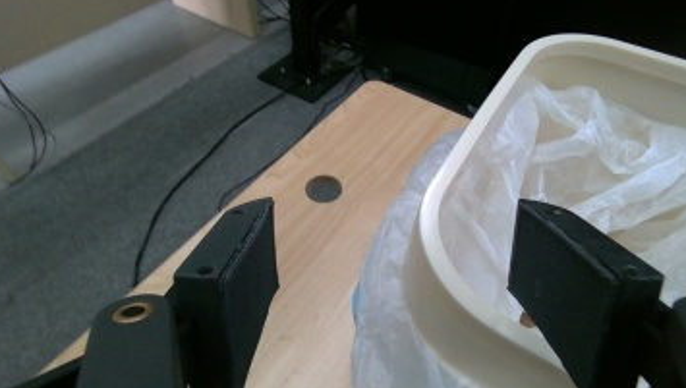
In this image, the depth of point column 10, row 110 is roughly 1.7 m.
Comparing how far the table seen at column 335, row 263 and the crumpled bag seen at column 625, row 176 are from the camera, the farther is the table.
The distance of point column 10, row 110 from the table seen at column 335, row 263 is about 1.8 m.
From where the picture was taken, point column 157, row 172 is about 1.5 m away.
